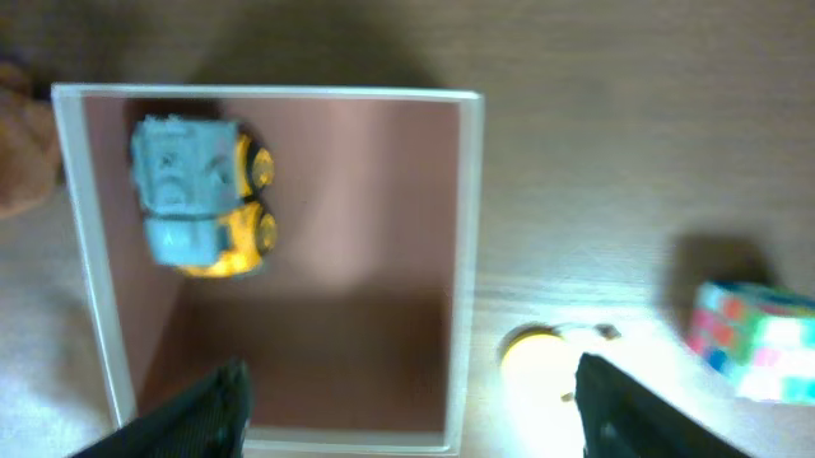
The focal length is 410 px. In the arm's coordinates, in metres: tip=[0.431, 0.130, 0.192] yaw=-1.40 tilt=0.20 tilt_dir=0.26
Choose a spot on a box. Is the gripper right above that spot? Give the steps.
Box: pixel (751, 336)
Where the gripper would land: (410, 211)
Error right in the picture ≈ 0.212 m
Error up in the picture ≈ -0.068 m
Picture right, in the arm's axes = (cos(yaw), sin(yaw)) = (cos(-1.40), sin(-1.40)) = (0.170, -0.985)
Picture up, in the arm's axes = (-sin(yaw), cos(yaw)) = (0.985, 0.170)
Move = error right · picture right + error up · picture up = 0.212 · (0.170, -0.985) + (-0.068) · (0.985, 0.170) = (-0.031, -0.220) m
Goal = tip + move = (0.431, 0.130) + (-0.031, -0.220) = (0.400, -0.090) m
Distance to move = √((-0.031)² + (-0.220)²) = 0.222 m
Lined up (within 0.02 m)? 0.222 ≥ 0.02, so no
